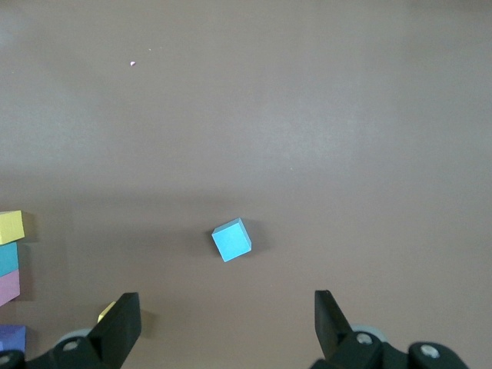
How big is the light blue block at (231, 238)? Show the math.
Physical size ≈ 6.6 cm
Edge pixels: (225, 224), (239, 255)
Apparent size = √((239 − 225)² + (255 − 224)²) = 34 px
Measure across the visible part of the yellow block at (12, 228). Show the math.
Physical size ≈ 6.1 cm
Edge pixels: (12, 211), (12, 241)
Apparent size = 241 − 211 = 30 px
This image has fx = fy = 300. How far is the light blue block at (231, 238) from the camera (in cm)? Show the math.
Distance from the camera = focal length × physical size / apparent size = 300 × 6.6 / 34 = 58.2 cm
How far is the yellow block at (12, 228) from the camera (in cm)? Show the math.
Distance from the camera = focal length × physical size / apparent size = 300 × 6.1 / 30 = 61.0 cm
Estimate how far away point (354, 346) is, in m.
0.100
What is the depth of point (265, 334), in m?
0.659
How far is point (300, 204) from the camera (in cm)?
63.4
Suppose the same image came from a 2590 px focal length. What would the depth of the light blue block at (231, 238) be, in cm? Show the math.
Distance from the camera = focal length × physical size / apparent size = 2590 × 6.6 / 34 = 502.8 cm
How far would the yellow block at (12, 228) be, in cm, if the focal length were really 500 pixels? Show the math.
Distance from the camera = focal length × physical size / apparent size = 500 × 6.1 / 30 = 101.7 cm
